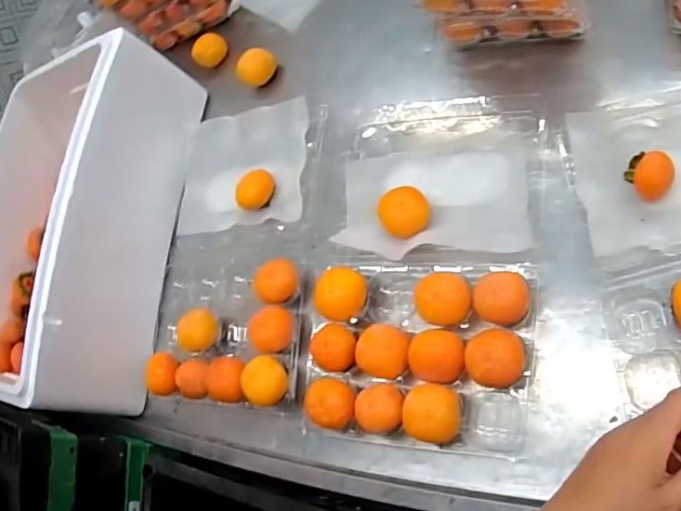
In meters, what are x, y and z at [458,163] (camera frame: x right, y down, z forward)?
(0.118, -0.095, 0.569)

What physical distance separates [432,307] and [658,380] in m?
0.212

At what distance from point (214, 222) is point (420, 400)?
1.233 ft

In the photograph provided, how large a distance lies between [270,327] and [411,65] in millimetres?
343

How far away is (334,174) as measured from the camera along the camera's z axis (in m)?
0.652

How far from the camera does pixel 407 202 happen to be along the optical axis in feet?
1.781

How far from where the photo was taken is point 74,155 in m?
0.621

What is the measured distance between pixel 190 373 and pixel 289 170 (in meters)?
0.259

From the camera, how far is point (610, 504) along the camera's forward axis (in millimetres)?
271

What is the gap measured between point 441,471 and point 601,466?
0.731ft

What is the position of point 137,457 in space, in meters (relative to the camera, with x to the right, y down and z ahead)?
(-0.257, 0.236, 0.635)

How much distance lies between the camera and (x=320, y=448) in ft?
1.872

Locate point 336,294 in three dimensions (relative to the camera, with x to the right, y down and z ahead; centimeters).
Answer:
(-0.4, 3.8, 55.2)

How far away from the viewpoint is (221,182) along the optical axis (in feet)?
2.402

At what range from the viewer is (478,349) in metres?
0.471

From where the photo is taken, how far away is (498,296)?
487mm

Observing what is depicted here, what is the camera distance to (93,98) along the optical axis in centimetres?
63.8
